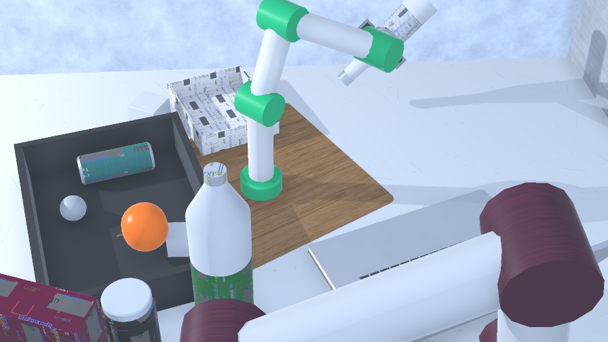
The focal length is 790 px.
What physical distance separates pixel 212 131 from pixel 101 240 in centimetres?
34.3

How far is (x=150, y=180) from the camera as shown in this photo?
1.459 m

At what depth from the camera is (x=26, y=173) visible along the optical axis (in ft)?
4.488

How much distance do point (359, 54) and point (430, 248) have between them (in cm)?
34.6

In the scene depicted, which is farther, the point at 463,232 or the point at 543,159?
the point at 543,159

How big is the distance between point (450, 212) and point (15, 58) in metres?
1.008

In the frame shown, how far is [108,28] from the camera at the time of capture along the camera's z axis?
170.9cm

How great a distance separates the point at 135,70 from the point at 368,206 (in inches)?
26.79

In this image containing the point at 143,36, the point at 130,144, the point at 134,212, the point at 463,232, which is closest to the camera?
the point at 134,212

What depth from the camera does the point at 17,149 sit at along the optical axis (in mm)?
1407

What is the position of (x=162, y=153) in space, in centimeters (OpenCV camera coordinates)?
(-27.3, -3.5, 152.1)

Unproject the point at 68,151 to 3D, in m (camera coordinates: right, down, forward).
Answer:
(-0.435, -0.036, 1.455)

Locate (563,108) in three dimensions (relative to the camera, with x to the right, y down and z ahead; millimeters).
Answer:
(547, -132, 1663)

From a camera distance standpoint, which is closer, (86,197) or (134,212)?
(134,212)

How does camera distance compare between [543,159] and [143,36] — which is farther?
[143,36]

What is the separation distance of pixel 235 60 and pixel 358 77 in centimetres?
28.5

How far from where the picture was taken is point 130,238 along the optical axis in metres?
1.250

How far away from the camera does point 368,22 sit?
1.459 metres

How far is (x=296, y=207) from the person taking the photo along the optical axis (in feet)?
4.646

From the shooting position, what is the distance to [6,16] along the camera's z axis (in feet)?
5.476

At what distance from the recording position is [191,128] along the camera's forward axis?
60.80 inches

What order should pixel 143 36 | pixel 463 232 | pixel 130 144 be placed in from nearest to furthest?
pixel 463 232 < pixel 130 144 < pixel 143 36

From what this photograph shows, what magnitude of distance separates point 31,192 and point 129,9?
0.499m
